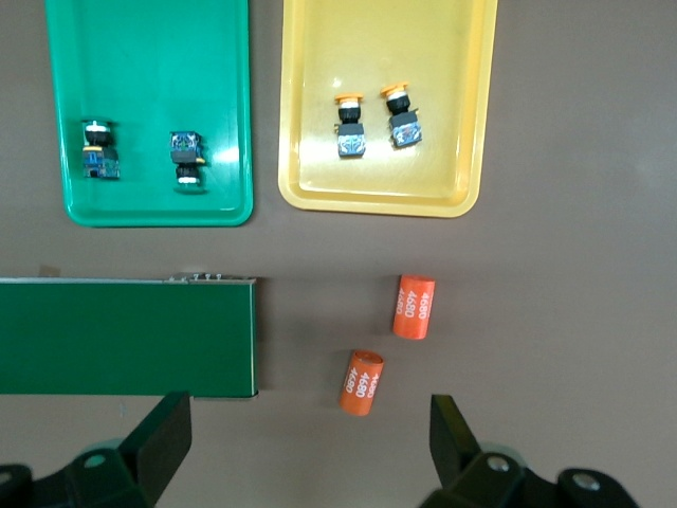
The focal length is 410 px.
What's the distance from my viewpoint to the surface at 504,67 (meters)? Roughly is fine. Return JSON. Answer: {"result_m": 0.54}
What's the distance from my viewpoint to the surface at 588,440 (meters)? Roughly is fine. Return JSON. Answer: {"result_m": 0.61}
What's the distance from my viewpoint to the surface at 372,277 (meters)? Roughly is fine. Return JSON. Answer: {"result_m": 0.58}
What's the distance from my viewpoint to the surface at 194,343 (meters)? Roughly is fine. Return JSON. Answer: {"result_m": 0.52}
